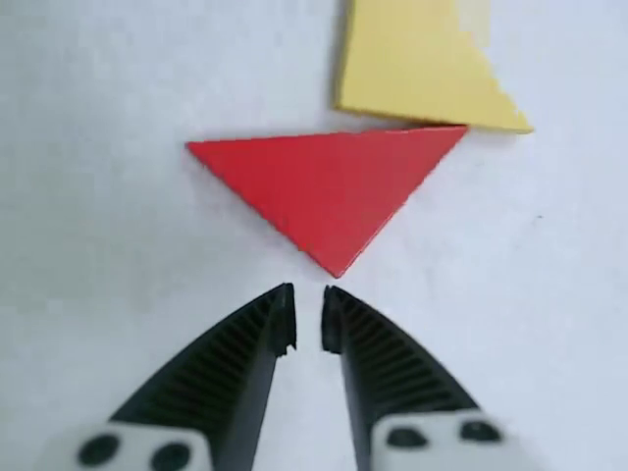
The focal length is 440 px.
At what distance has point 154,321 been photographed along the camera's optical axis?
158 millimetres

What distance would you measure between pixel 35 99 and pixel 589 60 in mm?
193

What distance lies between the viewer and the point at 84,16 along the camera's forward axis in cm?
14.8

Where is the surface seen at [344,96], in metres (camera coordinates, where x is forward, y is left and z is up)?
(0.148, -0.012, 0.044)

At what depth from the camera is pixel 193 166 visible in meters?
0.152

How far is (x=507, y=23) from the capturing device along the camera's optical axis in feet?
0.512

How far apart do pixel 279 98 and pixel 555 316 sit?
5.03 inches

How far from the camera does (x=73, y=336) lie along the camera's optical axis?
0.157 m

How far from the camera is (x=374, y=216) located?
0.498 feet

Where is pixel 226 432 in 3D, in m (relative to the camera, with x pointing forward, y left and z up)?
(0.080, 0.015, -0.036)

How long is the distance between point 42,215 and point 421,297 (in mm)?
135

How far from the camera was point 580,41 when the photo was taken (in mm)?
158

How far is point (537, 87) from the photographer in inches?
6.25

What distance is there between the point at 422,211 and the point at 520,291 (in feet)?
0.153

